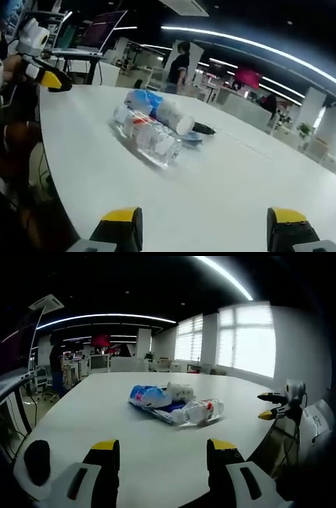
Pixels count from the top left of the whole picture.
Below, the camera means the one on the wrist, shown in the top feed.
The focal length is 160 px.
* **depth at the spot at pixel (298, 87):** 365 centimetres
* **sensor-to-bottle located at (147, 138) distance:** 26 centimetres
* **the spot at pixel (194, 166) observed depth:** 30 centimetres
